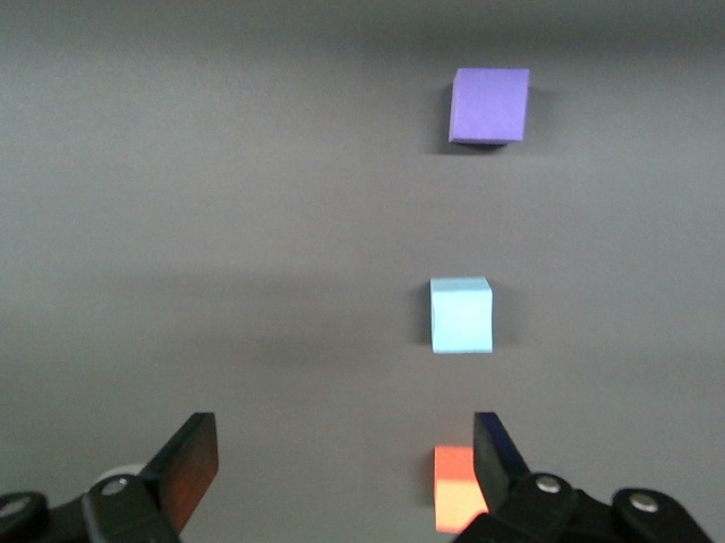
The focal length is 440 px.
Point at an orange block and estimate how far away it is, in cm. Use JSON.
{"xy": [455, 488], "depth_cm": 47.6}
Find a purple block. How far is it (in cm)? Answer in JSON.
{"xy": [488, 106], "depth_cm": 39.3}
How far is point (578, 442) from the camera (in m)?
0.511
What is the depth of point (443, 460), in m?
0.509
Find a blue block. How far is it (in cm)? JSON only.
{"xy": [460, 315], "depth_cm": 42.9}
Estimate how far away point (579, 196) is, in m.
0.454
